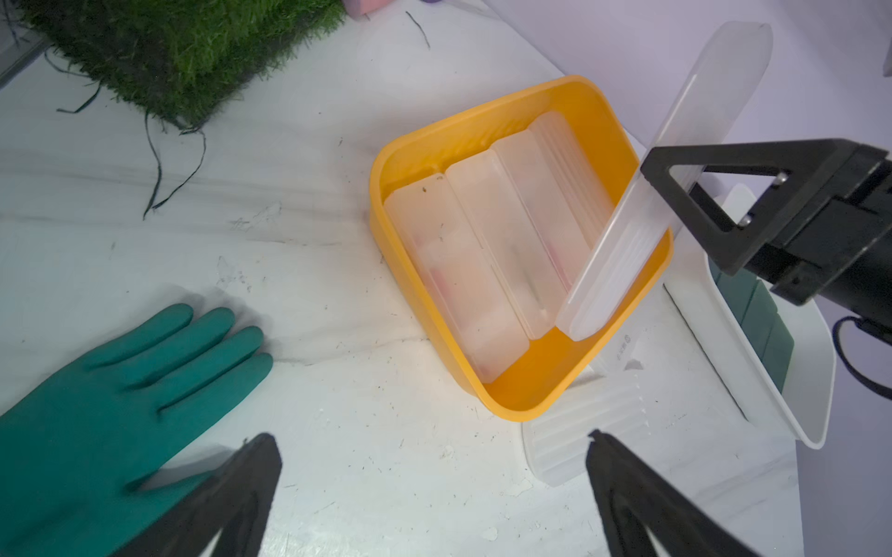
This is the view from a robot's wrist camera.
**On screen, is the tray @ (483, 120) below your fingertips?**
no

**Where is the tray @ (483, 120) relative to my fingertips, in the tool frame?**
right: 4.6 centimetres, up: 7.5 centimetres, forward: 29.1 centimetres

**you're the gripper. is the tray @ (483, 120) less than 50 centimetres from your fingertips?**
yes

